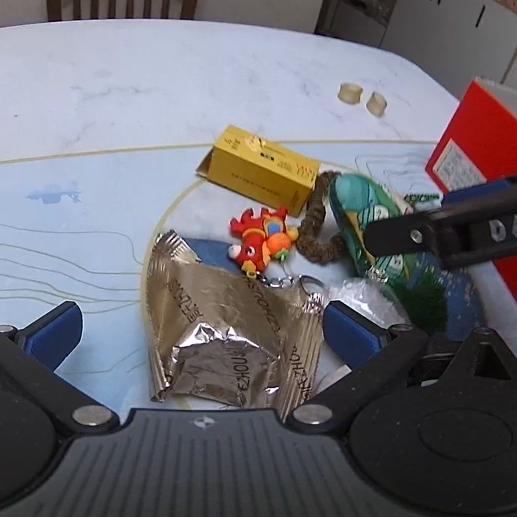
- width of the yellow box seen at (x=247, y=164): 4.1 cm
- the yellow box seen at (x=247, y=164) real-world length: 7.1 cm
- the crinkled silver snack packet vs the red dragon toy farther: The red dragon toy
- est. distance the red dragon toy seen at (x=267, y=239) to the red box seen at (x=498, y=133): 22.6 cm
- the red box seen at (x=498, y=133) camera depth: 23.9 cm
